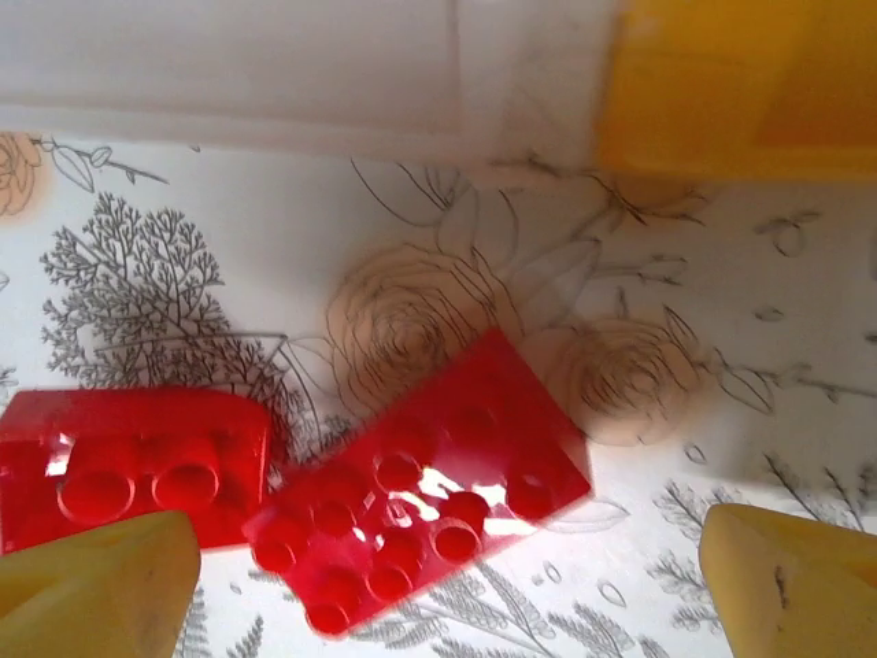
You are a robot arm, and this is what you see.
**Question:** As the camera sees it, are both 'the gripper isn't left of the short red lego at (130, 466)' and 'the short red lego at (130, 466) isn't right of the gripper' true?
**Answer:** yes

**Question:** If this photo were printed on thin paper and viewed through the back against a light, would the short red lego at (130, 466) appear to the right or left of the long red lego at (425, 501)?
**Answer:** right

